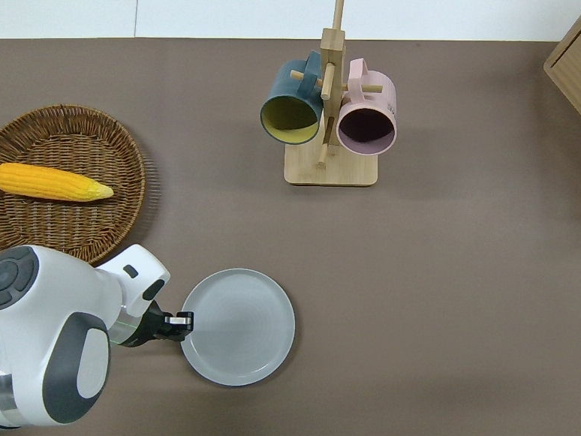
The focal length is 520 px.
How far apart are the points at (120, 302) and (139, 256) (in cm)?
7.0
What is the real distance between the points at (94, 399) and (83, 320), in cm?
8.3
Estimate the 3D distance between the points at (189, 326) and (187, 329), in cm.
1.4
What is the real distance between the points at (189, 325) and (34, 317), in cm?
25.6
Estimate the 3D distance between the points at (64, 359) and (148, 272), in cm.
15.8
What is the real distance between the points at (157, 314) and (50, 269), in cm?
20.2
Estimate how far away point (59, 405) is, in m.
0.497
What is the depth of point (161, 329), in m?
0.733
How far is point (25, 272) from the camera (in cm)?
49.3
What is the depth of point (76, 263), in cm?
54.9
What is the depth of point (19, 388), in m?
0.488
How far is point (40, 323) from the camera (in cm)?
49.8
